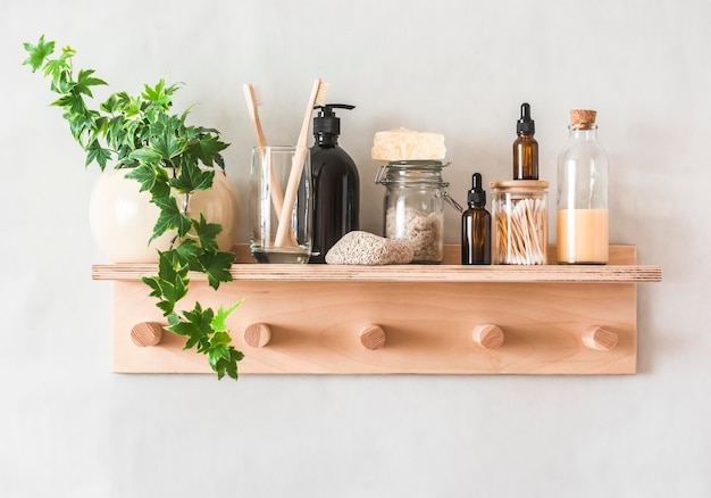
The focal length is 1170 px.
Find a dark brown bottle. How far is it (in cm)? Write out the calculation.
Pixel: (332, 184)
Edges: (325, 262), (331, 104)
Size in pixels = √((331 − 325)² + (262 − 104)²) = 158 px
True size ≈ 17.6 cm
Depth = focal length × true size ÷ size in pixels = 1170 × 17.6 ÷ 158 = 130.3 cm
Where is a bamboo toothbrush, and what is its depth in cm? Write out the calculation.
Pixel: (299, 163)
Edges: (277, 246), (319, 80)
Size in pixels = √((319 − 277)² + (246 − 80)²) = 171 px
True size ≈ 18.6 cm
Depth = focal length × true size ÷ size in pixels = 1170 × 18.6 ÷ 171 = 127.3 cm
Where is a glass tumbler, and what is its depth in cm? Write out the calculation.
Pixel: (281, 205)
Edges: (281, 147), (281, 262)
Size in pixels = 262 − 147 = 115 px
True size ≈ 12.5 cm
Depth = focal length × true size ÷ size in pixels = 1170 × 12.5 ÷ 115 = 127.2 cm
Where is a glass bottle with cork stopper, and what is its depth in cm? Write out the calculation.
Pixel: (583, 194)
Edges: (583, 109), (583, 263)
Size in pixels = 263 − 109 = 154 px
True size ≈ 17.1 cm
Depth = focal length × true size ÷ size in pixels = 1170 × 17.1 ÷ 154 = 129.9 cm
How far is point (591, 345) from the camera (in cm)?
134.1
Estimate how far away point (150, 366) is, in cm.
135.1
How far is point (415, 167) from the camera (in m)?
1.304
